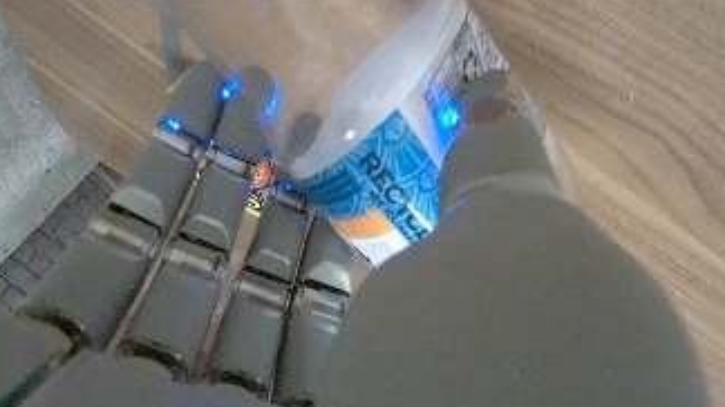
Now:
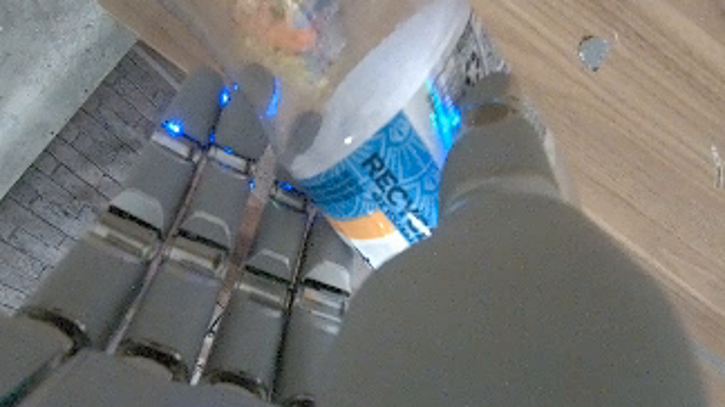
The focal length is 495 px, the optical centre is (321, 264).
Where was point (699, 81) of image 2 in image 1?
[623, 225]
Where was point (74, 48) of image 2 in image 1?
[35, 170]
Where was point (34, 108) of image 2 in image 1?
out of view
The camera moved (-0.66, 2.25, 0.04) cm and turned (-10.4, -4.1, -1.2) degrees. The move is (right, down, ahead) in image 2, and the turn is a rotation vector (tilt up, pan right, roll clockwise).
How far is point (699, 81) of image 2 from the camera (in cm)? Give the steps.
Same point in image 1: (623, 225)
Lens distortion: small, but non-square pixels can throw off triangulation
Depth by eye ≈ 25.5 cm
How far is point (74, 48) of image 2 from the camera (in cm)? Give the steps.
Same point in image 1: (35, 170)
Lens distortion: small, but non-square pixels can throw off triangulation
Depth by eye ≈ 70.3 cm
